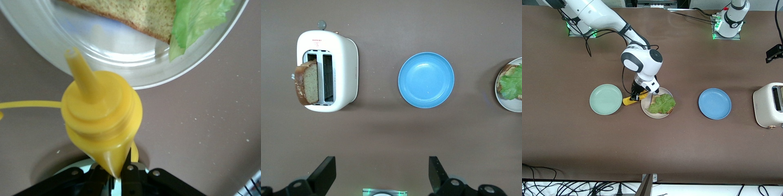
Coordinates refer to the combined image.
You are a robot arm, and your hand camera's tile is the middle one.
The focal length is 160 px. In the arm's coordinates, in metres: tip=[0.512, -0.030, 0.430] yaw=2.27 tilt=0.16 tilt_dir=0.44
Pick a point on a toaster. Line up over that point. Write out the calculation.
Toaster: at (340, 69)
Where the gripper would land: (394, 88)
Gap right in the image ≈ -0.140 m
Gap up in the image ≈ 0.079 m
Image right, in the arm's axes = (cos(yaw), sin(yaw)) = (cos(2.27), sin(2.27)) = (-0.644, 0.765)
Image up, in the arm's axes = (-sin(yaw), cos(yaw)) = (-0.765, -0.644)
Move = gap right × image right + gap up × image up = -0.140 × (-0.644, 0.765) + 0.079 × (-0.765, -0.644) = (0.030, -0.158) m
New position = tip + move = (0.512, -0.030) + (0.030, -0.158) = (0.542, -0.188) m
Distance to move = √(0.030² + (-0.158)²) = 0.161 m
Lined up before the move (within 0.02 m)? 0.161 ≥ 0.02, so no
